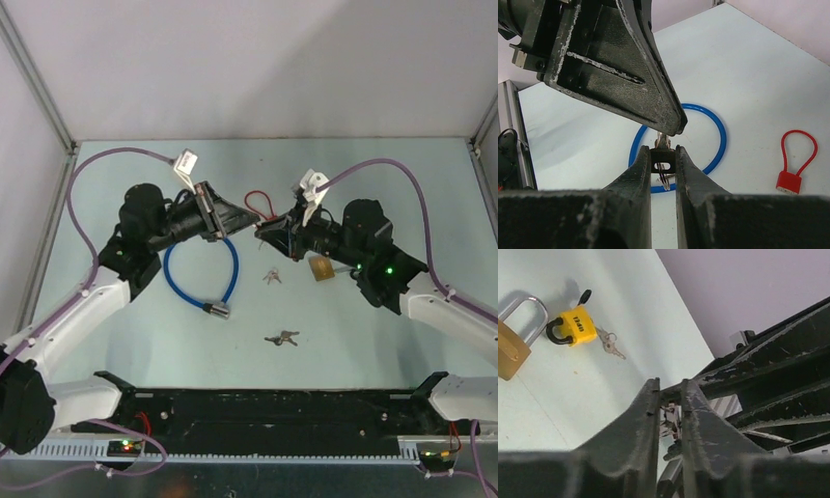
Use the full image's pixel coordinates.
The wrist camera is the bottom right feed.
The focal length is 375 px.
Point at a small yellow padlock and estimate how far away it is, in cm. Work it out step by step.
Position in the image: (578, 324)
Endpoints: (548, 323), (589, 316)
Size in pixels = √((589 − 548)² + (323 − 316)²) = 42 px
Physical size ≈ 5.3 cm
Depth = focal length × physical size ÷ size in pixels = 375 × 5.3 ÷ 42 = 47.3 cm
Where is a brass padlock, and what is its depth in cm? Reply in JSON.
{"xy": [500, 348], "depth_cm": 39.2}
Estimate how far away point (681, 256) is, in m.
0.81
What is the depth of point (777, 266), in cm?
74.3
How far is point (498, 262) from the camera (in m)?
0.45
